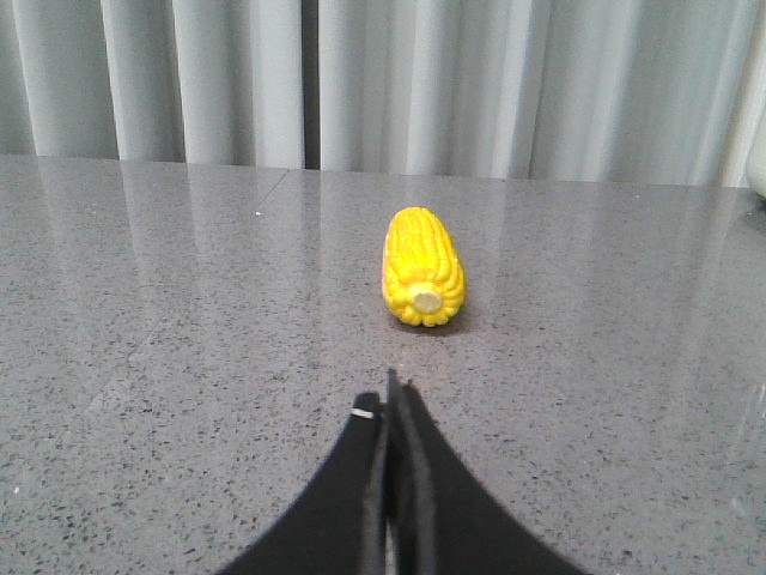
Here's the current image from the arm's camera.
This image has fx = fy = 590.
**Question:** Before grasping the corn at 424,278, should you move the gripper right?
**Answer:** Yes.

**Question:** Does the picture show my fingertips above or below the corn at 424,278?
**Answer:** Below.

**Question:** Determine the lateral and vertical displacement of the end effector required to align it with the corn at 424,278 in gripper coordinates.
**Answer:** Right 0.022 m, down 0.053 m.

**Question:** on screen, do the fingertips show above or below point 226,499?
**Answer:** Above.

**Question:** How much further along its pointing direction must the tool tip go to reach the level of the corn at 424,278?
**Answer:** 0.225 m.

